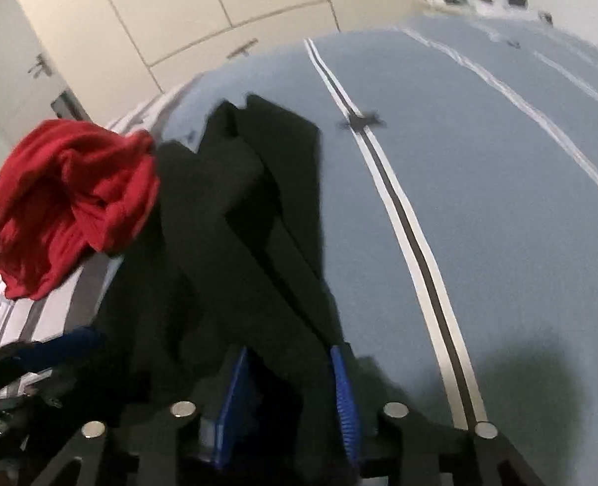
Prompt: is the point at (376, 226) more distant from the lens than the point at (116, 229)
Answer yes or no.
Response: no

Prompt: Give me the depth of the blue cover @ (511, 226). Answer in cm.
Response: 14.3 cm

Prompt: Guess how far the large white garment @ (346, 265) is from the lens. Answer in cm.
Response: not in the image

